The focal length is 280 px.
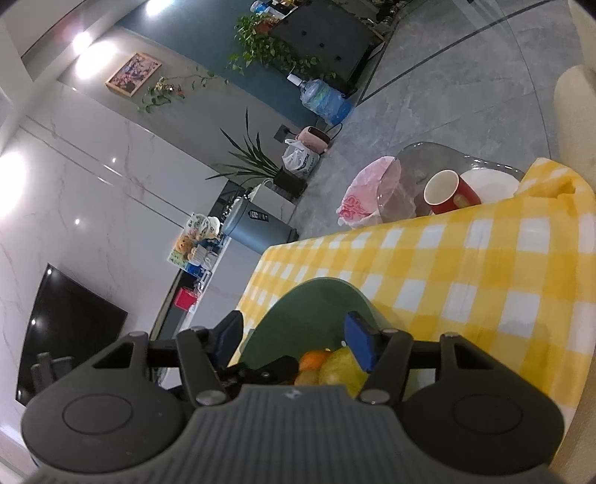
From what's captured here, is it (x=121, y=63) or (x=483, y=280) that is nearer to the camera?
(x=483, y=280)

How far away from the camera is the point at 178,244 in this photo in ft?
5.782

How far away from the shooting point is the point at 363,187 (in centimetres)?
80.2

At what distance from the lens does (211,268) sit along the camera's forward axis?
5.740 ft

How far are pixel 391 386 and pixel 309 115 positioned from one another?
250.4cm

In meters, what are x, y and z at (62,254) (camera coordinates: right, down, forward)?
(-1.571, 0.017, 1.417)

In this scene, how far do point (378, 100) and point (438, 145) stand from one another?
4.614 ft

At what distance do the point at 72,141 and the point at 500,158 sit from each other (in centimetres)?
244.0

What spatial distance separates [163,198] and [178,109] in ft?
2.376

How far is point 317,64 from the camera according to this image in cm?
201.6

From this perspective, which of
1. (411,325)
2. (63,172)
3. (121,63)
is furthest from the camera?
(121,63)

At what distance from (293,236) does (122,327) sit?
4.151ft

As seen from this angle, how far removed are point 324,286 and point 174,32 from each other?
2737mm

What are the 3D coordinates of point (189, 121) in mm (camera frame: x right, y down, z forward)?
(-787, -986, 1850)

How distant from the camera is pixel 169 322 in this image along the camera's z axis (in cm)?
177.8

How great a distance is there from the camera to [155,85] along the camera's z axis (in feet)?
5.648

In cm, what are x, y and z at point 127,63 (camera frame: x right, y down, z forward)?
(-137.5, -155.3, 160.5)

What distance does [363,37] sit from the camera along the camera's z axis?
2.253 meters

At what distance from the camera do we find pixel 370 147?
4.647 ft

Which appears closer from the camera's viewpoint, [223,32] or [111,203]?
[111,203]

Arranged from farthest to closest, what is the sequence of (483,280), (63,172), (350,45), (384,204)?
(350,45) → (63,172) → (384,204) → (483,280)

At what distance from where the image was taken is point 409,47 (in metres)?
1.637
